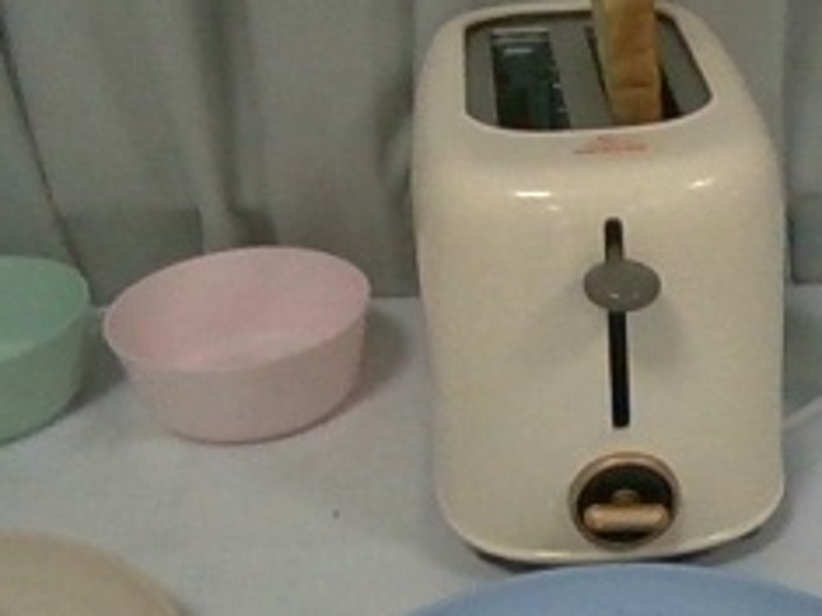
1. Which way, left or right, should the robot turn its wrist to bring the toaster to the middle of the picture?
right
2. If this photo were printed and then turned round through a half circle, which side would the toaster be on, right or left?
left
